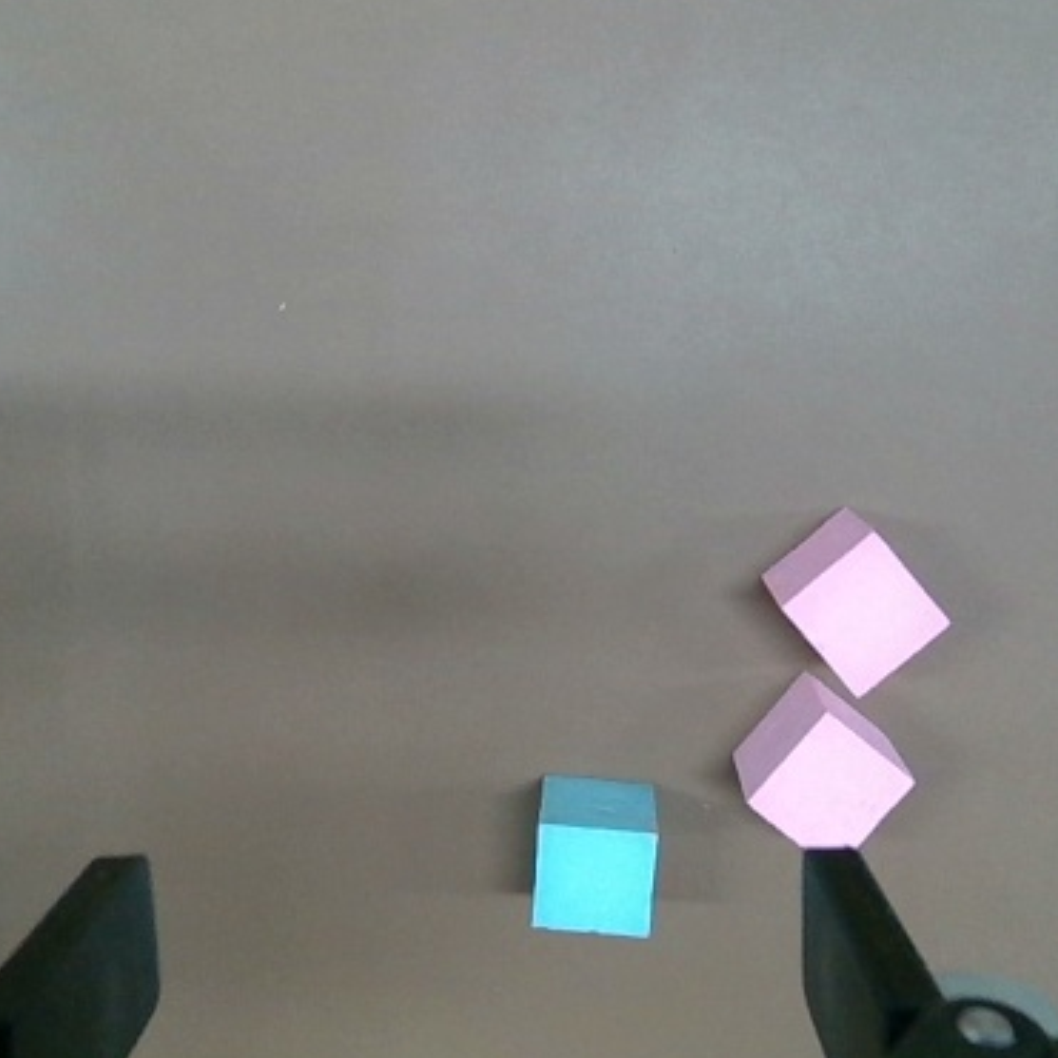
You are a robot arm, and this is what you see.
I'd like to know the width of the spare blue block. about 2.5 inches
